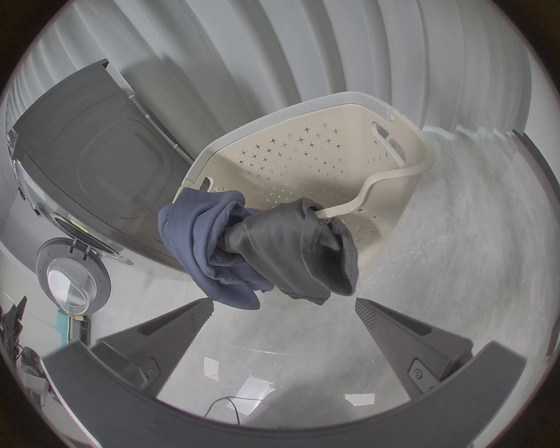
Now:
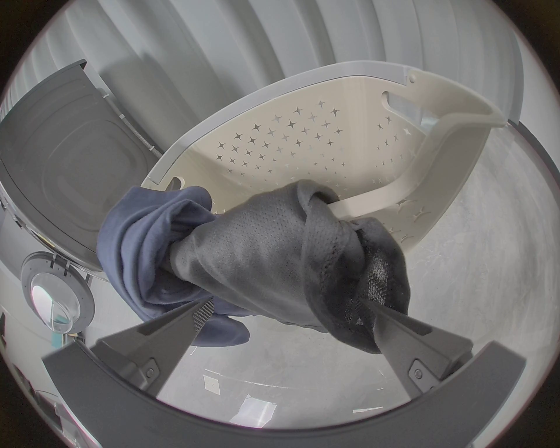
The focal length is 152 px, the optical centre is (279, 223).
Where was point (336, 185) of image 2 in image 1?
[335, 187]
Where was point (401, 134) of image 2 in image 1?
[383, 155]
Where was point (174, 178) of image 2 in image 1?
[205, 178]
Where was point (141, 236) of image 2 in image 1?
[211, 222]
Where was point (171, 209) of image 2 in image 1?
[229, 207]
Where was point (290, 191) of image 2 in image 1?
[299, 203]
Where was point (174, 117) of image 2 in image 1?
[194, 117]
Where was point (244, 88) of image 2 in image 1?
[259, 93]
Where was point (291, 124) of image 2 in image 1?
[301, 140]
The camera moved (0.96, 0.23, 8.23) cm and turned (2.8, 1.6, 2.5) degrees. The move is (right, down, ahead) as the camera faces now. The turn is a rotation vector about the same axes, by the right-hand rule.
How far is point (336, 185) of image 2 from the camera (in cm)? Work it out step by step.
Match in image 1: (335, 187)
Lens distortion: small
Without the rotation = (335, 187) rotated by (-2.8, -1.6, -2.5) degrees = (328, 193)
Parallax in x = 328 - 336 = -8 px, too small to triangulate
Depth by eye ≈ 35.8 cm
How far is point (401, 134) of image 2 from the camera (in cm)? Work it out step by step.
Match in image 1: (383, 155)
Lens distortion: too large to triangulate
Depth by eye ≈ 14.5 cm
